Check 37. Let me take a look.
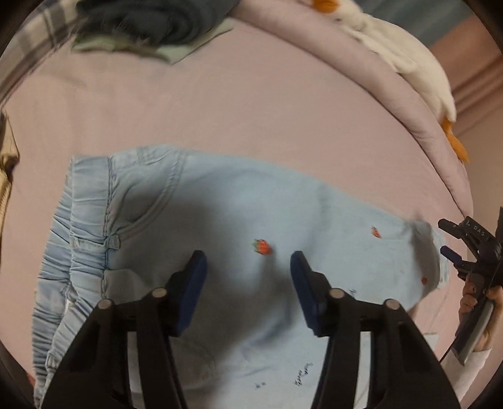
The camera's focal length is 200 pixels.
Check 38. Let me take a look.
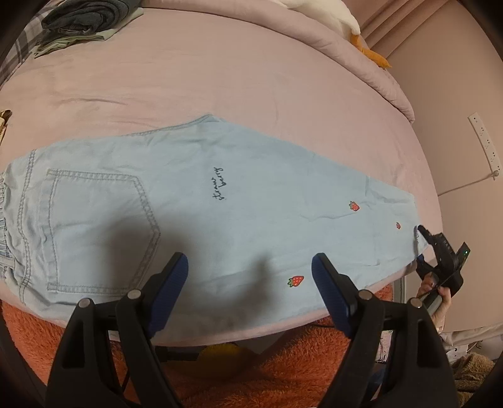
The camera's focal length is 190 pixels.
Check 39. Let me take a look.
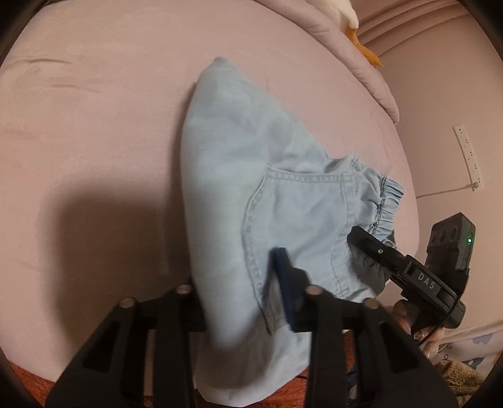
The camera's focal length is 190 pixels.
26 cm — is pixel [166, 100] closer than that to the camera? yes
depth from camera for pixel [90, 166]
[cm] roughly 8 cm
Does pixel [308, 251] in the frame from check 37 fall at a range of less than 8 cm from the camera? no
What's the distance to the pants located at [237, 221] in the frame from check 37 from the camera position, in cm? roughly 14 cm
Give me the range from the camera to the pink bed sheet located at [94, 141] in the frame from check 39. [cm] roughly 8 cm
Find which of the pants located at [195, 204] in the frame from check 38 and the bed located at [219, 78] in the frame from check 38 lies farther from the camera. the bed
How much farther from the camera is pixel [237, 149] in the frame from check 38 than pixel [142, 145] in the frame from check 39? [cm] 8 cm
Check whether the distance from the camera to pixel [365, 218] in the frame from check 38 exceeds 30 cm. no
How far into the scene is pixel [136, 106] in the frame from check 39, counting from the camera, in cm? roughly 10 cm
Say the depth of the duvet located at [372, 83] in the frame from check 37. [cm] roughly 28 cm
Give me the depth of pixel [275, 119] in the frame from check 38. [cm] roughly 24 cm
